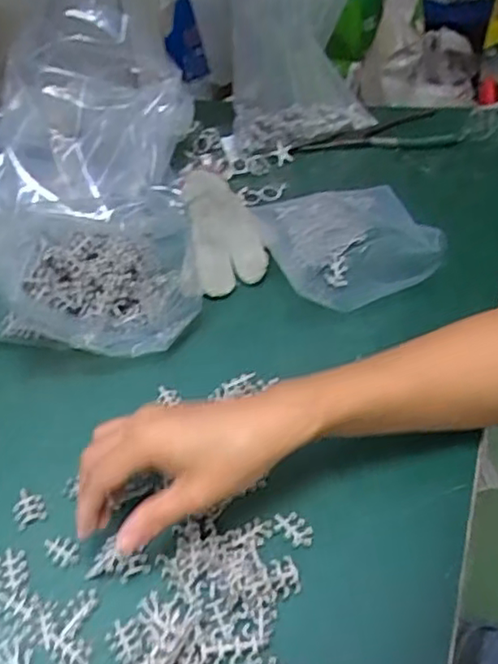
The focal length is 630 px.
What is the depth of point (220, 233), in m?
0.612
